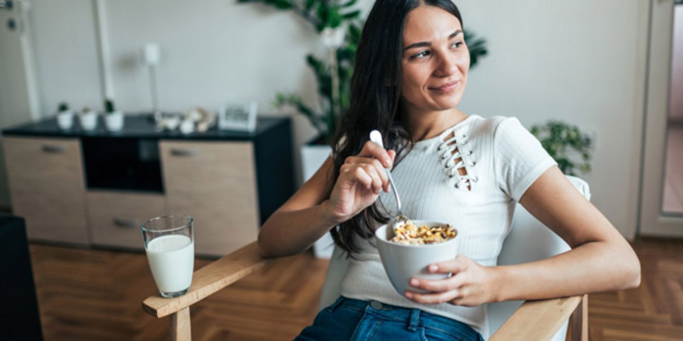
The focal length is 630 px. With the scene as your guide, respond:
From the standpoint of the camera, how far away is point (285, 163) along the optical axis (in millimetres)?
3270

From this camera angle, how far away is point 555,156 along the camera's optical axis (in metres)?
2.58

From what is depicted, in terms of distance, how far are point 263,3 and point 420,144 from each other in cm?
205

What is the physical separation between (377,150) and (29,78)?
3202 millimetres

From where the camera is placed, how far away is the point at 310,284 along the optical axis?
2738mm

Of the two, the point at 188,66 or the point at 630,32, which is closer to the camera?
the point at 630,32

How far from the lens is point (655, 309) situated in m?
2.38

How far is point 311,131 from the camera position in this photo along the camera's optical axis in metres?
3.34

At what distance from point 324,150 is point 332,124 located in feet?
0.65

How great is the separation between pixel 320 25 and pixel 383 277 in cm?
196

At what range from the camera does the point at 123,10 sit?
3488 millimetres

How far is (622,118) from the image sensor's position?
288 centimetres

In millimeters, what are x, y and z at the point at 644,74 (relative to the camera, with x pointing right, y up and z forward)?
(1371, 434, 2836)

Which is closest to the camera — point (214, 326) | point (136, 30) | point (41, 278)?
point (214, 326)

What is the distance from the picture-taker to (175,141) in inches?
119

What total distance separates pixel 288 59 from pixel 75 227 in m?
1.43

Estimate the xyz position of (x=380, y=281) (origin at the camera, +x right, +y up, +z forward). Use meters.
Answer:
(0.08, -0.24, 1.33)

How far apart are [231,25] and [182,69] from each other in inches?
15.5

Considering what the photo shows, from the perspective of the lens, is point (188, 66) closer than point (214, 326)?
No

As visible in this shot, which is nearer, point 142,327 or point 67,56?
point 142,327

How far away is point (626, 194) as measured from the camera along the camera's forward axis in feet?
9.77

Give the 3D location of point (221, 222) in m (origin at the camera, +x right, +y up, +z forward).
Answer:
(-0.59, -0.25, 3.05)

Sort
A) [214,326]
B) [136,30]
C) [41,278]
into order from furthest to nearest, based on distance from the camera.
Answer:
[136,30], [41,278], [214,326]
